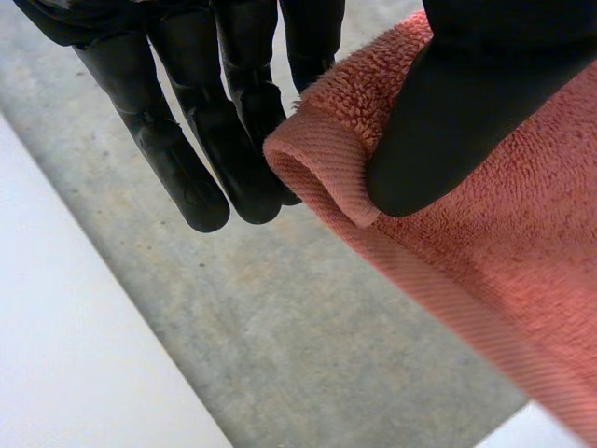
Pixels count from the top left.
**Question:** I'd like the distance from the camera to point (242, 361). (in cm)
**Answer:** roughly 56.6 cm

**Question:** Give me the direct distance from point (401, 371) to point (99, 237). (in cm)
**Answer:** roughly 51.8 cm

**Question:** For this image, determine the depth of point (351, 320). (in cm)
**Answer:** roughly 56.6 cm

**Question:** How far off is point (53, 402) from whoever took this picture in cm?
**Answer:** roughly 48.1 cm

